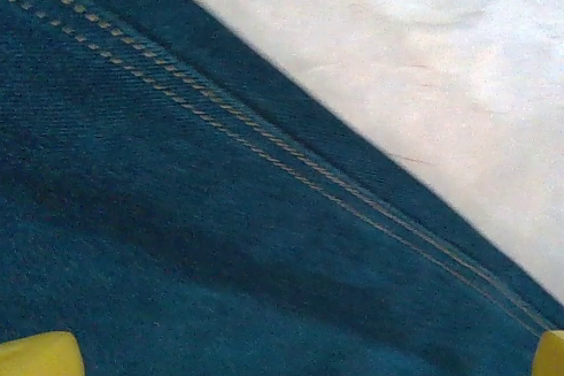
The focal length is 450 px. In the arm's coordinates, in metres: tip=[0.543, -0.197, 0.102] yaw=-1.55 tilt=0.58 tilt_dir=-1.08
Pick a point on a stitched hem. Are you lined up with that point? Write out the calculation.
Stitched hem: pixel (286, 155)
Going straight down, the gripper lands at: (207, 262)
Offset right in the image ≈ 0.029 m
Offset up in the image ≈ 0.032 m
Image right, in the arm's axes = (cos(yaw), sin(yaw)) = (cos(-1.55), sin(-1.55)) = (0.021, -1.000)
Image up, in the arm's axes = (-sin(yaw), cos(yaw)) = (1.000, 0.021)
Move = offset right · image right + offset up · image up = 0.029 · (0.021, -1.000) + 0.032 · (1.000, 0.021) = (0.033, -0.028) m
New position = tip + move = (0.543, -0.197) + (0.033, -0.028) = (0.576, -0.225) m
Length of the move = √(0.033² + (-0.028)²) = 0.043 m
Lined up (within 0.02 m)? 0.043 ≥ 0.02, so no
